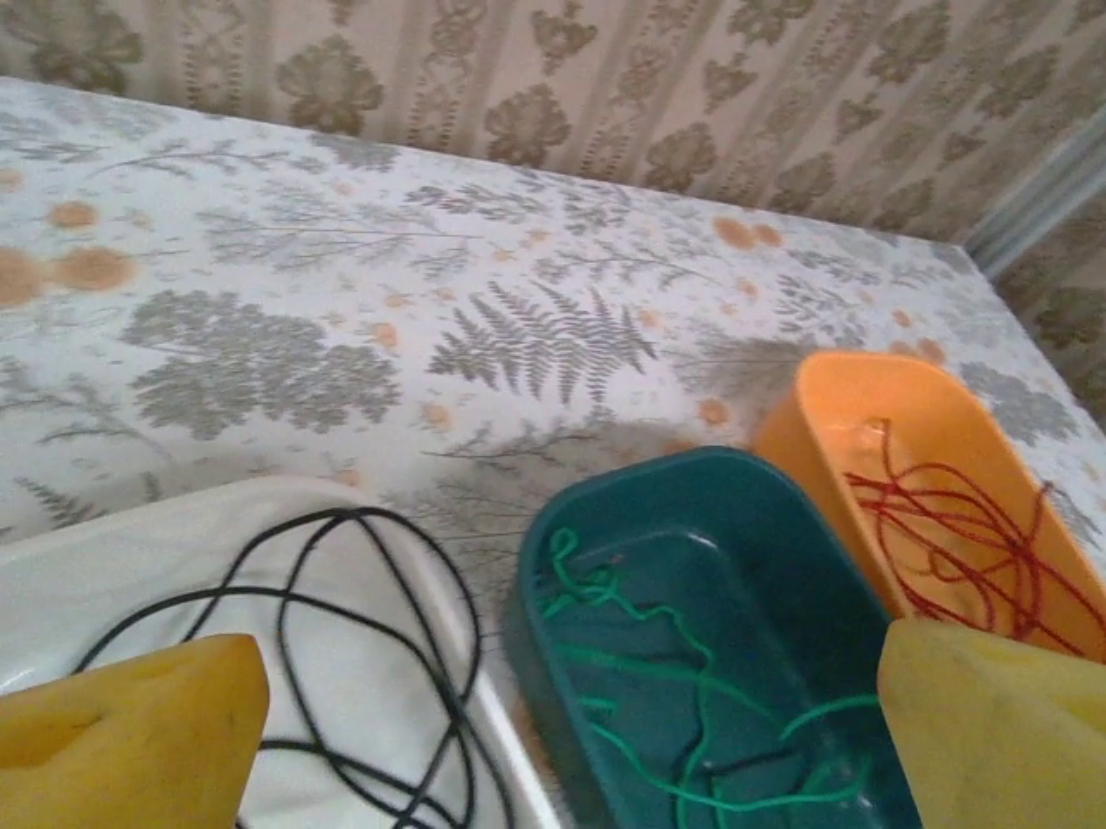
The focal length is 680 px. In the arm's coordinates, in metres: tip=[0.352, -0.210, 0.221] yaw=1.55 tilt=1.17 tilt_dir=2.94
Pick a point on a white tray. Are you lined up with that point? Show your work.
White tray: pixel (104, 570)
Spot straight below the gripper: below the picture
Offset right in the picture ≈ -0.100 m
Offset up in the picture ≈ 0.066 m
Picture right, in the arm's axes = (cos(yaw), sin(yaw)) = (cos(1.55), sin(1.55)) = (0.021, 1.000)
Picture up, in the arm's axes = (-sin(yaw), cos(yaw)) = (-1.000, 0.021)
Move = offset right × picture right + offset up × picture up = -0.100 × (0.021, 1.000) + 0.066 × (-1.000, 0.021) = (-0.068, -0.099) m
Goal = tip + move = (0.352, -0.210) + (-0.068, -0.099) = (0.284, -0.309) m
Length of the move = √((-0.068)² + (-0.099)²) = 0.120 m
Lined up (within 0.02 m)? 0.120 ≥ 0.02, so no
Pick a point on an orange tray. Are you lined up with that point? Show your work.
Orange tray: pixel (830, 415)
Spot straight below the gripper: below the picture
Offset right in the picture ≈ 0.259 m
Offset up in the picture ≈ 0.247 m
Picture right, in the arm's axes = (cos(yaw), sin(yaw)) = (cos(1.55), sin(1.55)) = (0.021, 1.000)
Picture up, in the arm's axes = (-sin(yaw), cos(yaw)) = (-1.000, 0.021)
Move = offset right × picture right + offset up × picture up = 0.259 × (0.021, 1.000) + 0.247 × (-1.000, 0.021) = (-0.242, 0.264) m
Goal = tip + move = (0.352, -0.210) + (-0.242, 0.264) = (0.110, 0.054) m
Length of the move = √((-0.242)² + 0.264²) = 0.358 m
Lined up (within 0.02 m)? 0.358 ≥ 0.02, so no
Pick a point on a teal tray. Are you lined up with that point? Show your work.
Teal tray: pixel (553, 570)
Spot straight below the gripper: below the picture
Offset right in the picture ≈ 0.068 m
Offset up in the picture ≈ 0.109 m
Picture right, in the arm's axes = (cos(yaw), sin(yaw)) = (cos(1.55), sin(1.55)) = (0.021, 1.000)
Picture up, in the arm's axes = (-sin(yaw), cos(yaw)) = (-1.000, 0.021)
Move = offset right × picture right + offset up × picture up = 0.068 × (0.021, 1.000) + 0.109 × (-1.000, 0.021) = (-0.108, 0.070) m
Goal = tip + move = (0.352, -0.210) + (-0.108, 0.070) = (0.244, -0.140) m
Length of the move = √((-0.108)² + 0.070²) = 0.129 m
Lined up (within 0.02 m)? 0.129 ≥ 0.02, so no
